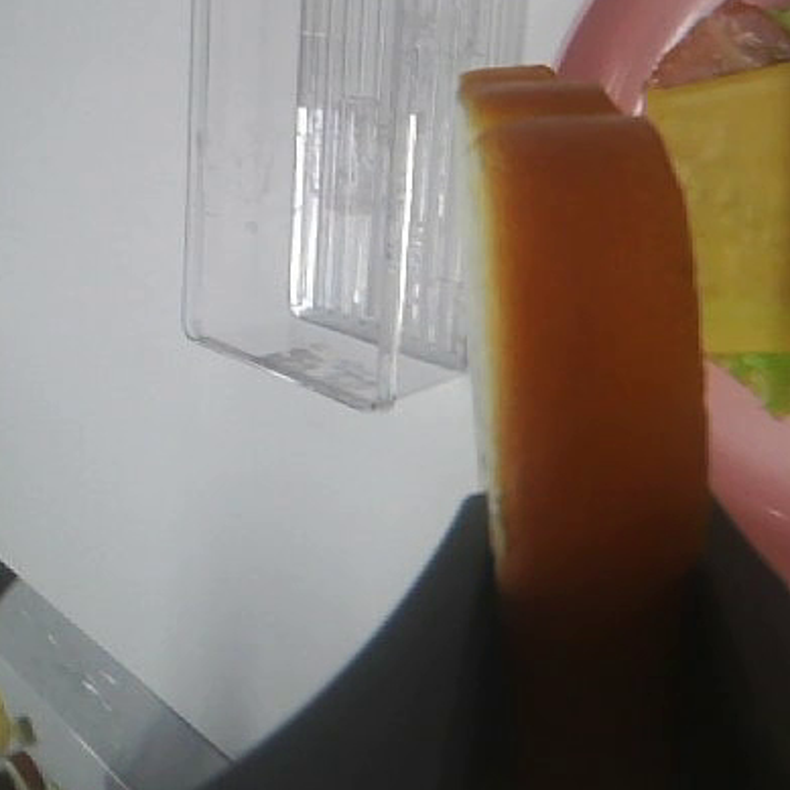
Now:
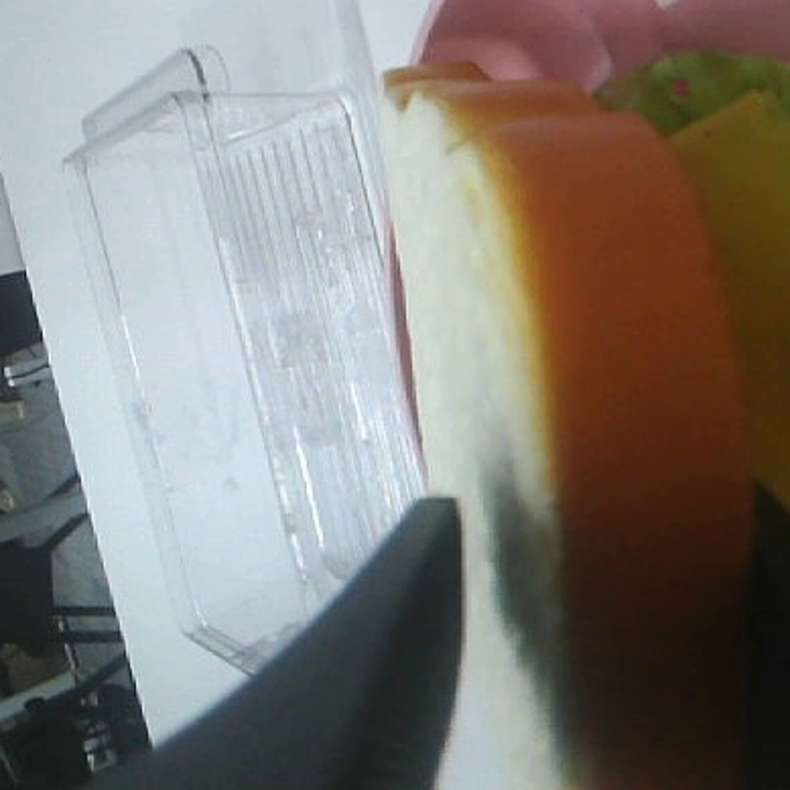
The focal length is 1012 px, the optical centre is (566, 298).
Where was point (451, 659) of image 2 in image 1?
on the gripper
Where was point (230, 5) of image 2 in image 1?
out of view
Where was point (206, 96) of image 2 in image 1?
out of view
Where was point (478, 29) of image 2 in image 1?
out of view
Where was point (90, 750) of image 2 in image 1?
out of view
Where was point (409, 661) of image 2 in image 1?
on the gripper
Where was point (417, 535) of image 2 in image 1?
on the gripper
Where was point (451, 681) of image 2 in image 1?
on the gripper
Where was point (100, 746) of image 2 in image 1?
out of view
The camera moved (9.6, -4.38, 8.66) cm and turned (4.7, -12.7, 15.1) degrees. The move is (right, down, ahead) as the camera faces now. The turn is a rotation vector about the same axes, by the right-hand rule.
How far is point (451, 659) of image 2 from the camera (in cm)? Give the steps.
Match in image 1: it moves with the camera, so can't triangulate
Depth ≈ 10.9 cm
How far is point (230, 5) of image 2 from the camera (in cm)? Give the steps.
Match in image 1: out of view, so can't triangulate
Depth ≈ 35.6 cm
